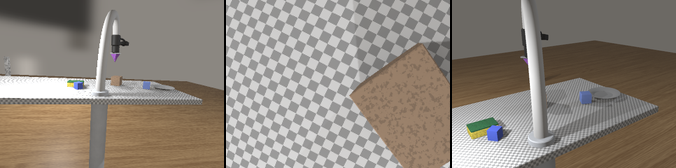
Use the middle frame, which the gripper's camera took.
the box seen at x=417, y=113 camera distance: 22.4cm
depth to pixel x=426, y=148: 22.6cm
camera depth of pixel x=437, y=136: 22.3cm
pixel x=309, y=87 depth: 30.3cm
